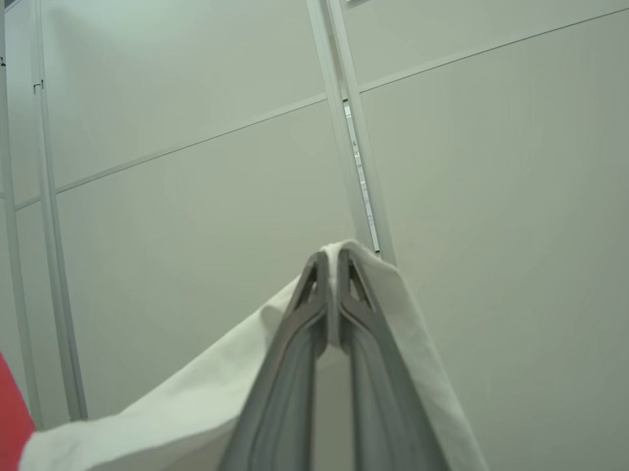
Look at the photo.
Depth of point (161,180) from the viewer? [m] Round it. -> 0.95 m.
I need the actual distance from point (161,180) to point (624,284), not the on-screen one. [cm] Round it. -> 116 cm.
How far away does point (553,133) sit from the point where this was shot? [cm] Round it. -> 68 cm.
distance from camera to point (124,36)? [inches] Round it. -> 40 in.
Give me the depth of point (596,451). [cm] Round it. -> 62 cm.
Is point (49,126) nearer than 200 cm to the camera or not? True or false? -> True.
